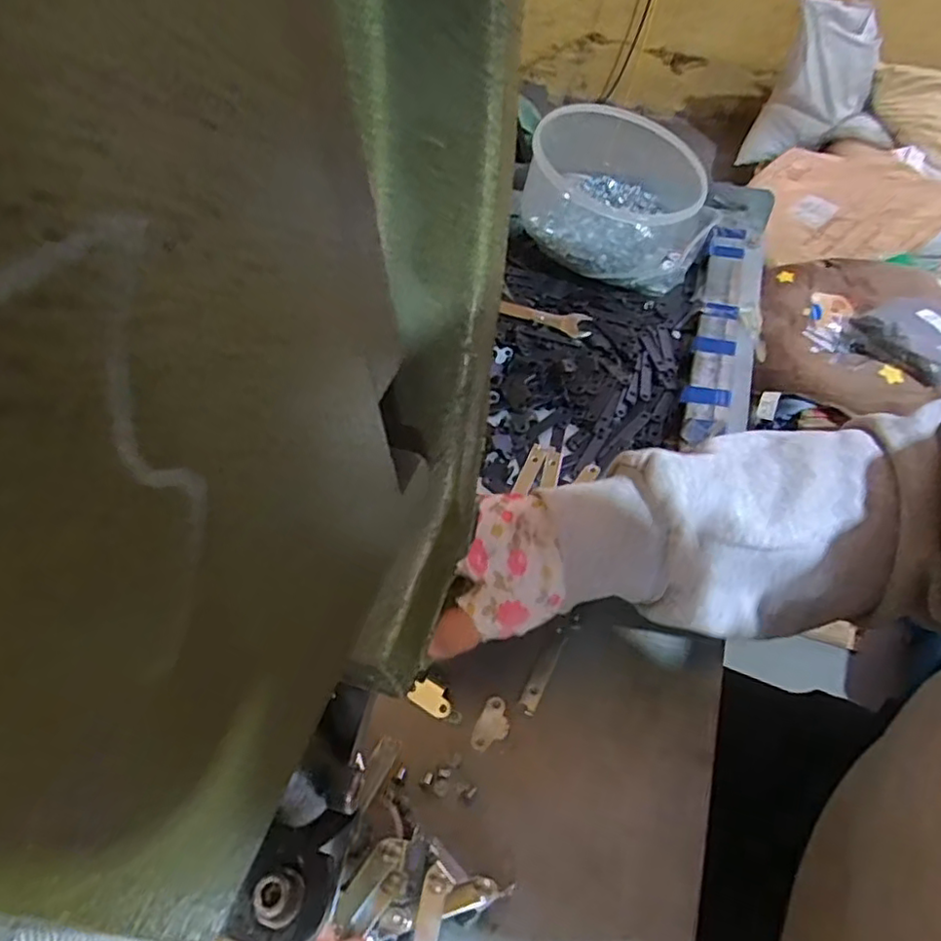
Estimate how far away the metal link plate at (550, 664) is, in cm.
36.0
